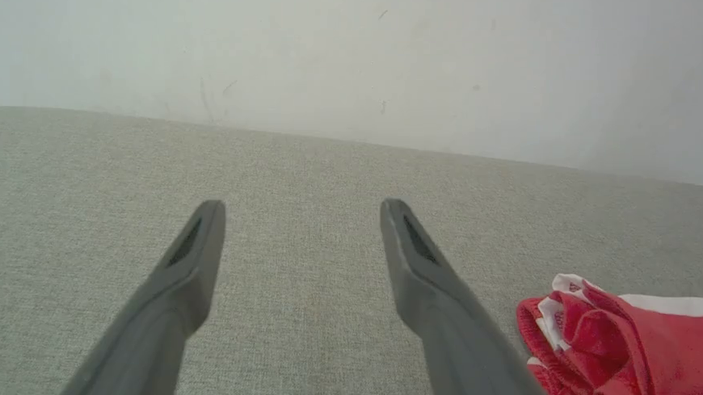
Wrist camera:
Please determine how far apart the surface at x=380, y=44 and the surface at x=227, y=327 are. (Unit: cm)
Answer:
42.7 centimeters.
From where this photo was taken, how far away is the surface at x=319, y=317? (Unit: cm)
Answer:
23.9 centimeters.
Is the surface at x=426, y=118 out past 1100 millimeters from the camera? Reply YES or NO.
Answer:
NO.
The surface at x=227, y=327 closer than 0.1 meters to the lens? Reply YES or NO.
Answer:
NO.
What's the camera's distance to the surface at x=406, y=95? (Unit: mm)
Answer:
578 millimeters.
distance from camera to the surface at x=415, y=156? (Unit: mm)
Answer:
449 millimeters.
